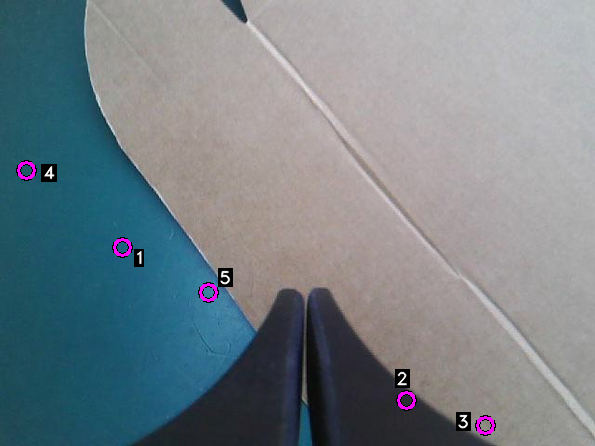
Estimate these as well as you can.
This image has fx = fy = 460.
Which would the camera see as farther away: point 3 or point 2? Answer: Point 3.
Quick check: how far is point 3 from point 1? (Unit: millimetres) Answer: 198 millimetres.
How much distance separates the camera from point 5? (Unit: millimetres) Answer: 241 millimetres.
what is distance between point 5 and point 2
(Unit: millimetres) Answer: 182 millimetres.
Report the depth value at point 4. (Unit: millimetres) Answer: 260 millimetres.
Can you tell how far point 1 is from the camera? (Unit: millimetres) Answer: 249 millimetres.
